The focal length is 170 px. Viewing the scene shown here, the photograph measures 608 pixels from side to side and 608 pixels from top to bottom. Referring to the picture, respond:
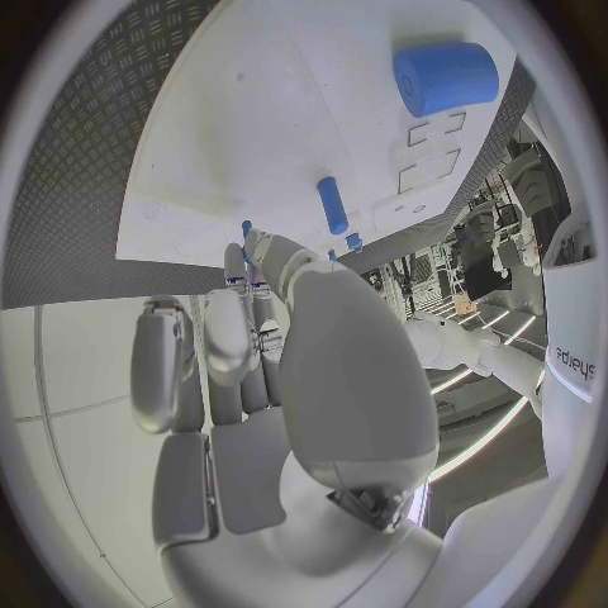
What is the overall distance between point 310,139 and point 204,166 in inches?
2.87

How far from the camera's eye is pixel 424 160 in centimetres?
11.5

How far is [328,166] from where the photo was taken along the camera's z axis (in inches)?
4.81

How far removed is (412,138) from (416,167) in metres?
0.033

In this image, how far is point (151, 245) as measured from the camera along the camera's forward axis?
0.448 feet

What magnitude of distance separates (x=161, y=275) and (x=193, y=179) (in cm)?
18.4

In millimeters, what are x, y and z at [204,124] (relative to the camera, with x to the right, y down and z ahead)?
(-51, -78, 66)

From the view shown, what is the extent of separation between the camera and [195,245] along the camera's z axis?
0.174 metres

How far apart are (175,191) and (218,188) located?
0.109 feet

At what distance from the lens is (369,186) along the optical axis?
0.511 ft

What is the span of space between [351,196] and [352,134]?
7.7cm

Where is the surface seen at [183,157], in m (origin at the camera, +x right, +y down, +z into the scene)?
(-0.071, -0.072, 0.077)

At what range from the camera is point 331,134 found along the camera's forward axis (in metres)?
0.094

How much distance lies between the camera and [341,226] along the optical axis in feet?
0.407

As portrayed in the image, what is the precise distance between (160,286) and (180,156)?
9.38 inches

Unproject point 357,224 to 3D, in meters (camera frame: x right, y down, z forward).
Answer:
(0.090, -0.094, 0.239)

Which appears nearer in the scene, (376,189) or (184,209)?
(184,209)

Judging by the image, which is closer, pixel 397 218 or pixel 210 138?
pixel 210 138

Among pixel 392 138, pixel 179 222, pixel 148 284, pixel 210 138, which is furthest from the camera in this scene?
pixel 148 284

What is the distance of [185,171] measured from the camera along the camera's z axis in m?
0.086

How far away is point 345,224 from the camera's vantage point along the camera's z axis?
4.88 inches

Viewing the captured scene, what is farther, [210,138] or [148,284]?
[148,284]

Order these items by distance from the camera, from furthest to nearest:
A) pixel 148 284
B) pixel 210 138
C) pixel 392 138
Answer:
pixel 148 284 → pixel 392 138 → pixel 210 138
